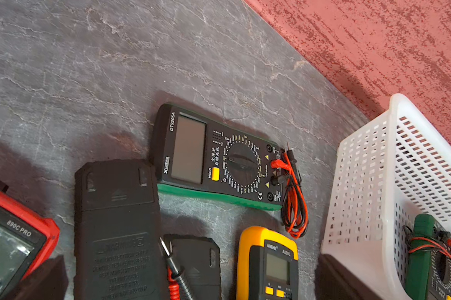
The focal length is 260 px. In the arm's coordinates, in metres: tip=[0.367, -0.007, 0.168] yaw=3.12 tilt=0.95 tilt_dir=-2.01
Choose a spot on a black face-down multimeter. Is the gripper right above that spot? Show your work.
Black face-down multimeter: pixel (117, 253)
Spot straight below the gripper: (113, 250)
Gap right in the picture ≈ 0.003 m
Gap up in the picture ≈ -0.002 m
Picture right, in the arm's axes = (cos(yaw), sin(yaw)) = (cos(3.12), sin(3.12)) = (-1.000, 0.022)
Picture up, in the arm's axes = (-sin(yaw), cos(yaw)) = (-0.022, -1.000)
Move = gap right × picture right + gap up × picture up = 0.003 × (-1.000, 0.022) + (-0.002) × (-0.022, -1.000) = (-0.003, 0.002) m
Target = tip + move = (0.367, -0.007) + (-0.003, 0.002) = (0.364, -0.005) m
Length of the move = √((-0.003)² + 0.002²) = 0.004 m
Lined up (within 0.02 m)? 0.004 < 0.02, so yes
